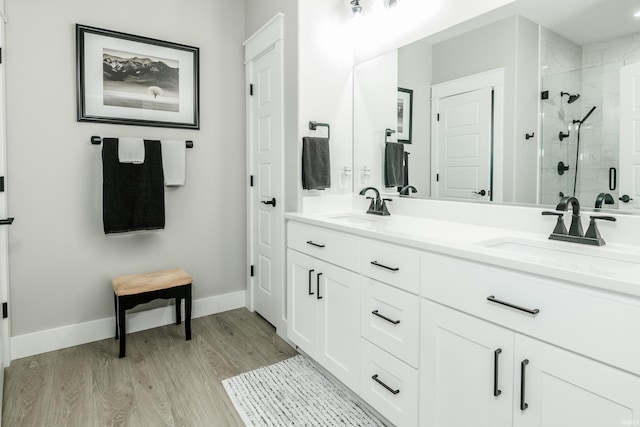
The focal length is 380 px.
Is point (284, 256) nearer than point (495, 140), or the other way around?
point (495, 140)

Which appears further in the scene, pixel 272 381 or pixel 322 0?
pixel 322 0

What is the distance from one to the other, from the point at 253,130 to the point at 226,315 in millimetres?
1483

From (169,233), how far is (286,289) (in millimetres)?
995

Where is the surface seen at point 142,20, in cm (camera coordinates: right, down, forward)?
(-122, -133, 261)

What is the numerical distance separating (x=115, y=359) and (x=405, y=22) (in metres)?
2.70

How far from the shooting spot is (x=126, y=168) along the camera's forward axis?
2.48m

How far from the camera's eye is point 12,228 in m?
2.28

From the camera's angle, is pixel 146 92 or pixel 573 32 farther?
pixel 146 92

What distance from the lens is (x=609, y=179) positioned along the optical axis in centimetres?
147

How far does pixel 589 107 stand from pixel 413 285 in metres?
0.99

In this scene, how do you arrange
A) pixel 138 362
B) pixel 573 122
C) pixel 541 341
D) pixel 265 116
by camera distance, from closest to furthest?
pixel 541 341
pixel 573 122
pixel 138 362
pixel 265 116

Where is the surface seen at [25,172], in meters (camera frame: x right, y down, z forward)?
(-1.78, -0.25, 2.29)

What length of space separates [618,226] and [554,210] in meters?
0.23

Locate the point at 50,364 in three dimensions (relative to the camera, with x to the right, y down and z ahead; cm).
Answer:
(-161, 90, 226)

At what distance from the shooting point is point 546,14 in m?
1.65

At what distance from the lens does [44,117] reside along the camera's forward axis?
2.32 m

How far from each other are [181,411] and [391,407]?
39.5 inches

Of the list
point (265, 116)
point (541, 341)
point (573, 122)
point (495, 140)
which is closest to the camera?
point (541, 341)

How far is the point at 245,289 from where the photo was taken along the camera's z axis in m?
3.19

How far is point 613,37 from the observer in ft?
4.69

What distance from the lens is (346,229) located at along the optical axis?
1.83 m

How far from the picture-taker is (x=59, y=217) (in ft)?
7.91
